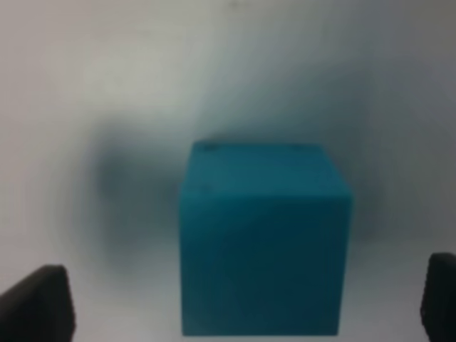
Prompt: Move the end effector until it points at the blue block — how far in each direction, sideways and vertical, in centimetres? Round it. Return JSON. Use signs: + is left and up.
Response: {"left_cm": -1, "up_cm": 3}

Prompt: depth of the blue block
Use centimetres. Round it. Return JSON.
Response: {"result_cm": 10}

